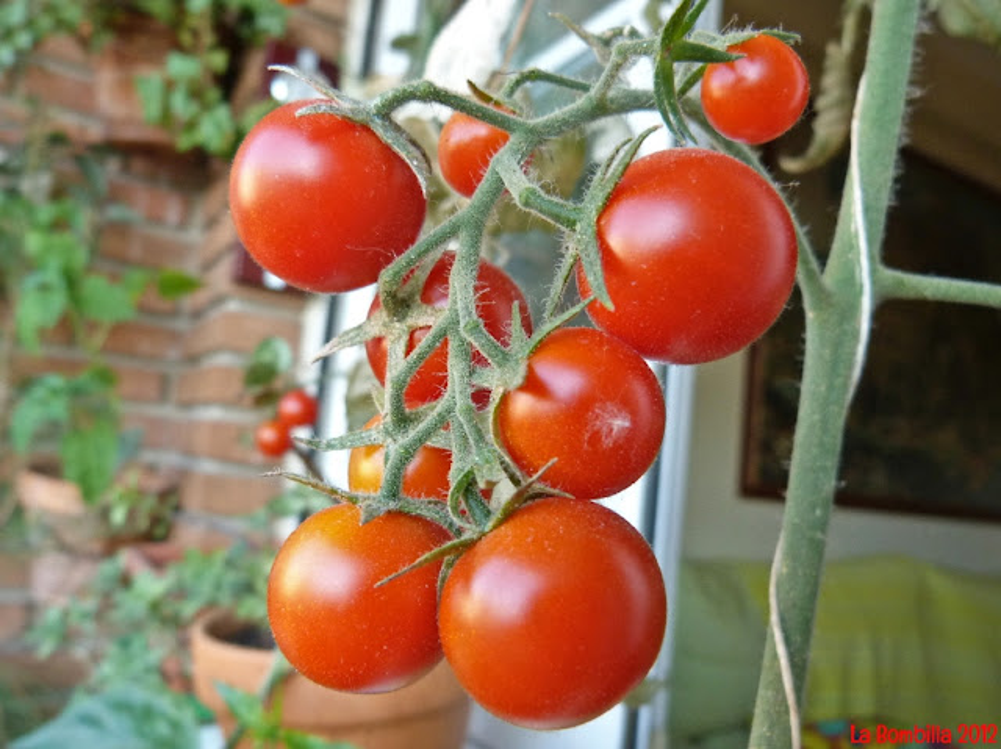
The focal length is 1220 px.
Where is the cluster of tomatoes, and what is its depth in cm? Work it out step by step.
Pixel: (563, 416)
Edges: (394, 688), (760, 36)
Size in the image = √((760 - 394)² + (688 - 36)²) = 748 px
Actual size ≈ 10.5 cm
Depth = focal length · actual size / size in the image = 1220 · 10.5 / 748 = 17.1 cm
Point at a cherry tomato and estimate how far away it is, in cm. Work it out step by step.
Pixel: (554, 613)
Edges: (476, 699), (632, 527)
Size in the image = √((632 - 476)² + (699 - 527)²) = 232 px
Actual size ≈ 3.2 cm
Depth = focal length · actual size / size in the image = 1220 · 3.2 / 232 = 16.8 cm
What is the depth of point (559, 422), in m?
0.17
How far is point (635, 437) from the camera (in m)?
0.17
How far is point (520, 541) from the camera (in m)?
0.17
